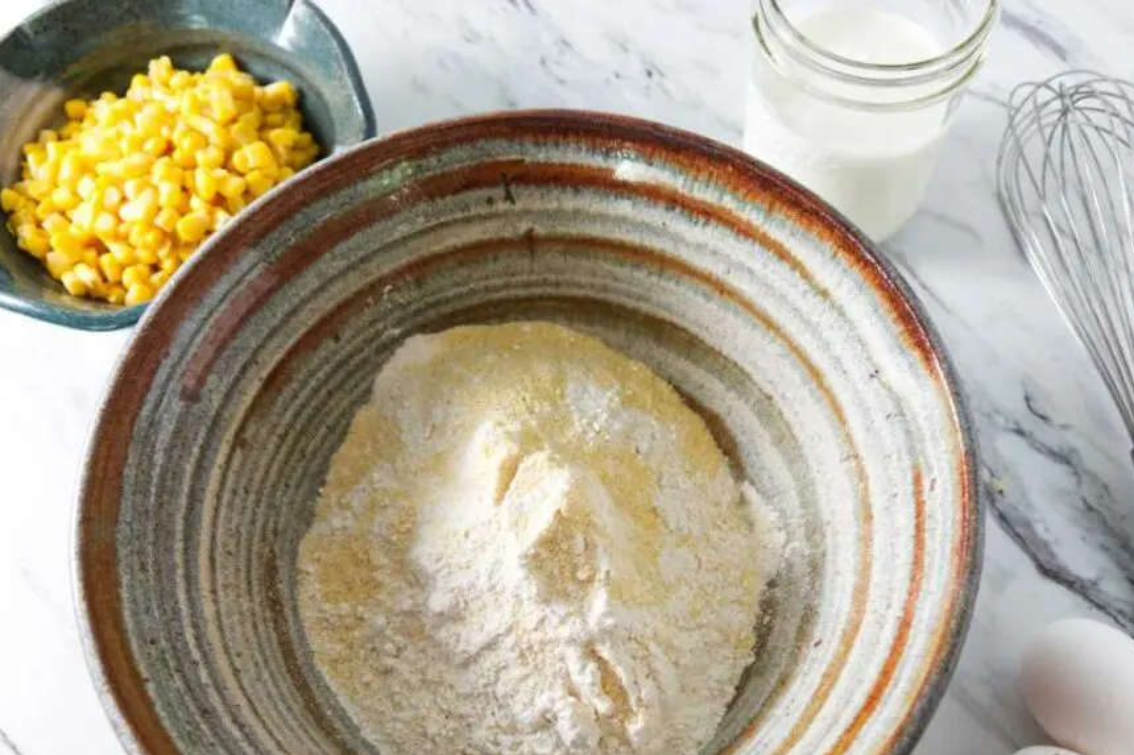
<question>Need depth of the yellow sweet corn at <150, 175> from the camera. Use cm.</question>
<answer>It's about 64.0 cm away.</answer>
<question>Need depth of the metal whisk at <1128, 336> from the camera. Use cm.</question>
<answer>It's about 62.6 cm away.</answer>
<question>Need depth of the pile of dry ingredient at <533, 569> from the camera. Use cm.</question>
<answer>It's about 51.9 cm away.</answer>
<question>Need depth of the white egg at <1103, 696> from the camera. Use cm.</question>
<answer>It's about 54.3 cm away.</answer>
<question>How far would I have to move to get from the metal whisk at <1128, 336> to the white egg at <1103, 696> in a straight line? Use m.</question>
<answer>Around 0.143 m, point to point.</answer>
